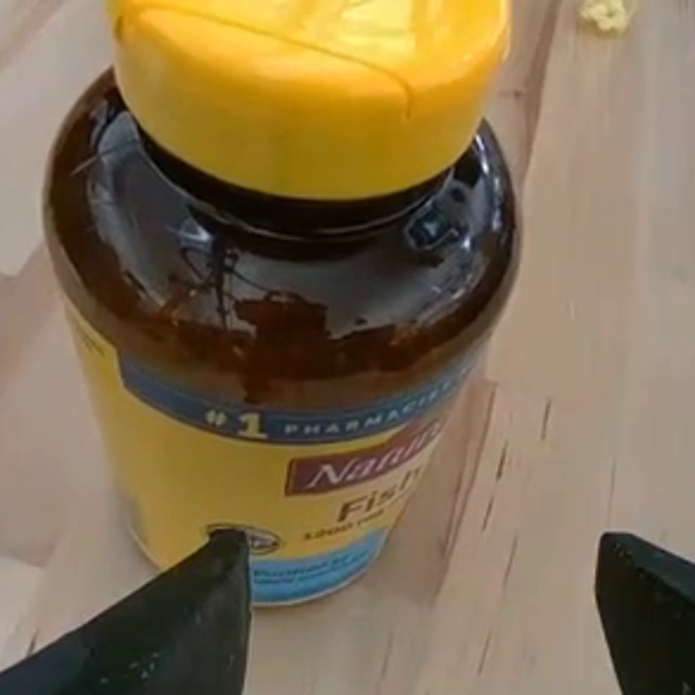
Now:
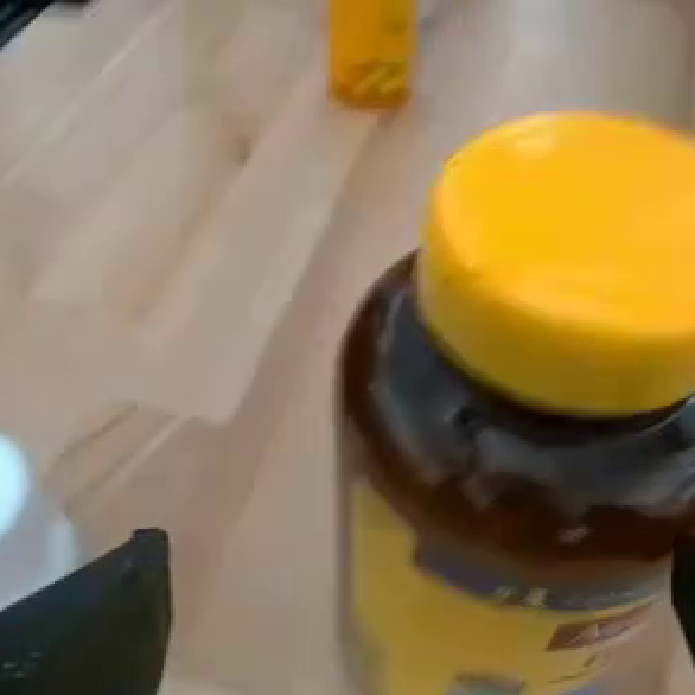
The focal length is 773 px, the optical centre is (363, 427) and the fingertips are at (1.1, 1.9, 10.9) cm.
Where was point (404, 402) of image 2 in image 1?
[118, 207]
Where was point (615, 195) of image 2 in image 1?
out of view
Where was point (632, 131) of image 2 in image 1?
out of view
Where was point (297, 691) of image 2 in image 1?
[59, 552]
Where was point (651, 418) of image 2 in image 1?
[380, 220]
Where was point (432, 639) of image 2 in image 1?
[172, 484]
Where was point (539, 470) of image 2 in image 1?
[255, 274]
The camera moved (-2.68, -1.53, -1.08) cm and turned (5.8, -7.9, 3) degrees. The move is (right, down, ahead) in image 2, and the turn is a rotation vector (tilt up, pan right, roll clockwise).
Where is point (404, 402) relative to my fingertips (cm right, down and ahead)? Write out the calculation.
In image 1: (118, 207)
Lens distortion: small
With the camera's turn undone = (118, 207) rotated by (-5.8, 7.9, -3) degrees = (227, 305)
Parallax in x = 227 − 404 = -177 px
Pixels from centre = 227 − 363 = -136 px
Depth = (focal length × move right − pixels from centre × move ahead) ÷ parallax = (773 × (-2.68) − (-136) × (-1.08)) ÷ (-177) = (-2071.64 − 146.88) ÷ (-177) = -2218.52 ÷ (-177) = 12.5 cm
Right of the camera = (x − centre x) × depth ÷ focal length = (404 − 363) × 12.5 ÷ 773 = 0.7 cm
Down from the camera = (y − centre y) × depth ÷ focal length = (402 − 427) × 12.5 ÷ 773 = -0.4 cm
Offset = (right, down, depth) − fingertips = (0.7, -0.4, 12.5) − (1.1, 1.9, 10.9) = (-0.4, -2.3, 1.6) cm
If I closed now, would that point be between the fingertips? no
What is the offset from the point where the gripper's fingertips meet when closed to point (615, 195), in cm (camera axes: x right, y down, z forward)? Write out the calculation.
In image 1: out of view, so can't triangulate
Depth by eye ≈ 10.3 cm
Right of the camera = (x − centre x) × depth ÷ focal length = (615 − 363) × 10.3 ÷ 773 = 3.4 cm
Down from the camera = (y − centre y) × depth ÷ focal length = (195 − 427) × 10.3 ÷ 773 = -3.1 cm
Offset = (right, down, depth) − fingertips = (3.4, -3.1, 10.3) − (1.1, 1.9, 10.9) = (2.3, -5.0, -0.6) cm
If I closed now, would that point be between the fingertips? no
